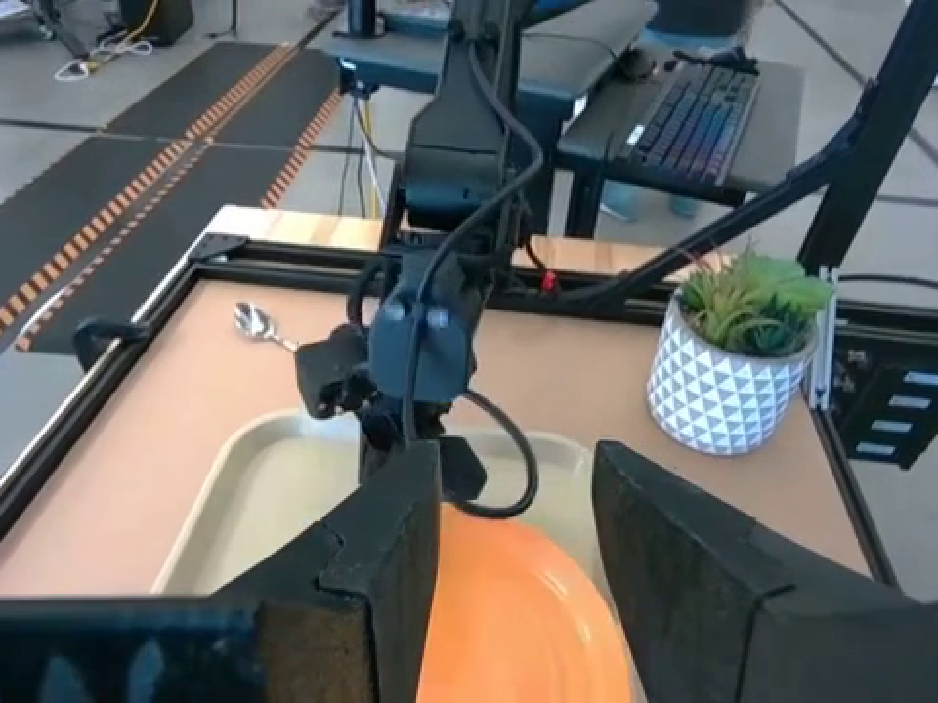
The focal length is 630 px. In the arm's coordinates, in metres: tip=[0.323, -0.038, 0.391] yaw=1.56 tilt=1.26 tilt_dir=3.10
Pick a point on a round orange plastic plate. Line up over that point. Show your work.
Round orange plastic plate: at (522, 641)
Spot straight below the gripper: below the image
Offset right in the image ~ 0.059 m
Offset up in the image ~ 0.159 m
Image right, in the arm's axes = (cos(yaw), sin(yaw)) = (cos(1.56), sin(1.56)) = (0.011, 1.000)
Image up, in the arm's axes = (-sin(yaw), cos(yaw)) = (-1.000, 0.011)
Move = offset right * image right + offset up * image up = 0.059 * (0.011, 1.000) + 0.159 * (-1.000, 0.011) = (-0.158, 0.061) m
Target = tip + move = (0.323, -0.038) + (-0.158, 0.061) = (0.165, 0.023) m
Distance to move = sqrt((-0.158)**2 + 0.061**2) = 0.169 m
Lined up already (within 0.02 m)? 0.169 >= 0.02, so no
